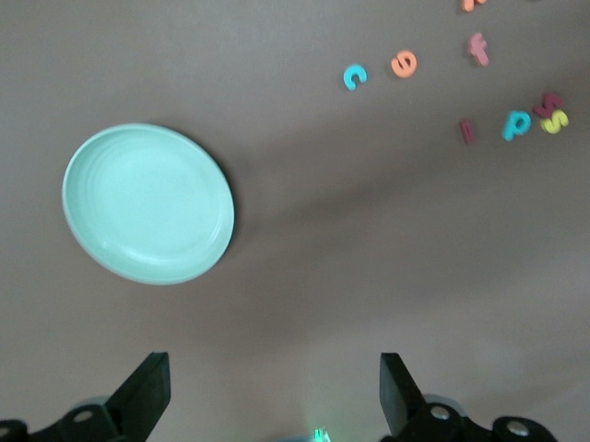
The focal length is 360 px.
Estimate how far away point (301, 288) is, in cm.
48.8
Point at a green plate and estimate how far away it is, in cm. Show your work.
Position in the image: (148, 203)
Opposite edges: (85, 141), (210, 266)
Apparent span = sqrt((210 - 85)**2 + (266 - 141)**2) = 177 px
Actual span ~ 19.6 cm
Depth = focal length * actual span / apparent span = 360 * 19.6 / 177 = 39.9 cm
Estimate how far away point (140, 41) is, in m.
0.369
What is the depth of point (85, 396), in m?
0.552
